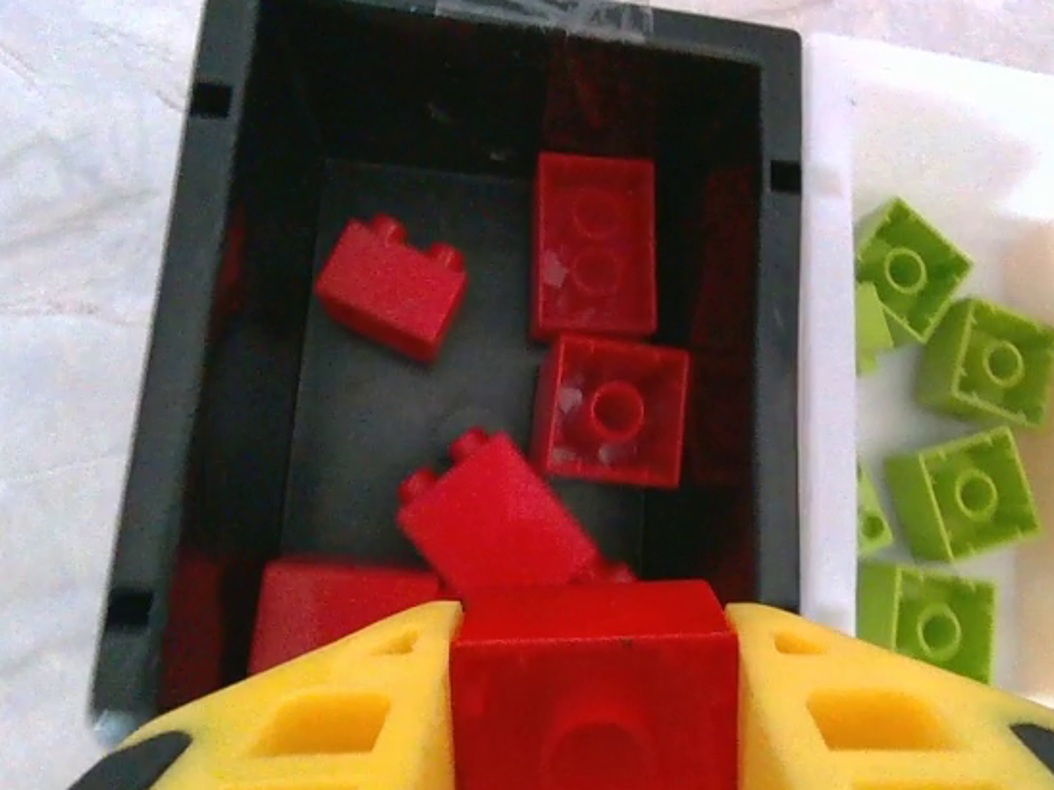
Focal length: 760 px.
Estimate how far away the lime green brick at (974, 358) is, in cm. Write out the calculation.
True span: about 3.7 cm
Edge pixels: (925, 349), (1052, 374)
Apparent span = sqrt((1052 - 925)^2 + (374 - 349)^2) = 129 px
Distance from the camera = focal length * true span / apparent span = 760 * 3.7 / 129 = 21.8 cm
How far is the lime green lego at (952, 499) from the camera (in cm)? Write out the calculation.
True span: about 3.7 cm
Edge pixels: (899, 515), (1026, 479)
Apparent span = sqrt((1026 - 899)^2 + (515 - 479)^2) = 132 px
Distance from the camera = focal length * true span / apparent span = 760 * 3.7 / 132 = 21.3 cm
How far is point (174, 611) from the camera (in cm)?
12.7
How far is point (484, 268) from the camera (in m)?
0.219
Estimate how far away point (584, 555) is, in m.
0.179
